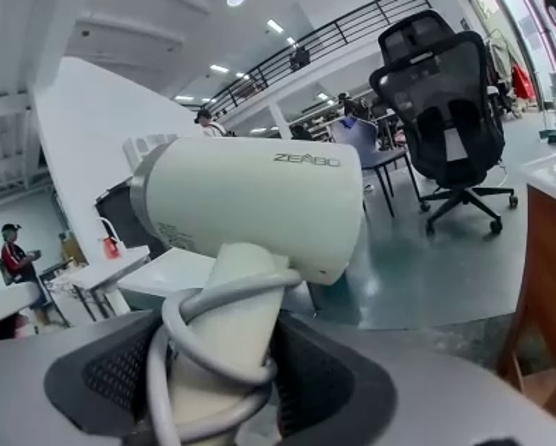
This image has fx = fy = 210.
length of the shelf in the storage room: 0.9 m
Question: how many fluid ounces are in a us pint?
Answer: 16 fluid ounces

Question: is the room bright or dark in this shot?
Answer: bright, with ceiling lights on

Question: For this image, is pixel <357, 250> less than 200 centimetres away from the camera?
Answer: Yes.

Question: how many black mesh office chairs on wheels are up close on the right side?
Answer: there's one black mesh office chair on the right.

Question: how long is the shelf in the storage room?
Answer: the shelf in the storage room is 0.9 m long.

Question: I'd like the distance from the camera to pixel <124, 226>. Answer in centimeters. No need to be exact. Spell it out.
Answer: One hundred forty-seven centimetres.

Question: Is it the case that the hair dryer at <250, 202> is closer to the camera than pixel <390, 278>?
Answer: Yes.

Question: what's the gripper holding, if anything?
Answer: a pale hair dryer with its cord wrapped around the handle

